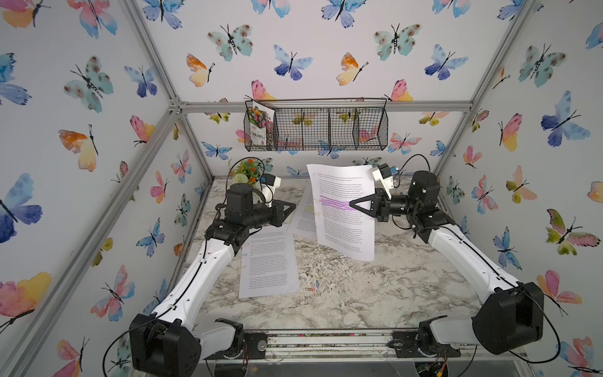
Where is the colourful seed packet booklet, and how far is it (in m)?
(258, 121), 0.914 m
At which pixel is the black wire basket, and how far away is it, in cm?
(303, 125), 100.1 cm
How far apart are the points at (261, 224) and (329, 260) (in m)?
0.397
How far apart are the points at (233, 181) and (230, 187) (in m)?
0.434
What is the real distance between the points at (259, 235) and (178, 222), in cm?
35.2
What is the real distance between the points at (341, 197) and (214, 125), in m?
0.690
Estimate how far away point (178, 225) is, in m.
1.016
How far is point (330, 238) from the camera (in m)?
0.796
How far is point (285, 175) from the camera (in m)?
1.288
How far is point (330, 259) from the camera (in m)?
0.946
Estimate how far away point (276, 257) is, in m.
0.950
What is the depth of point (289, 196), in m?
1.149
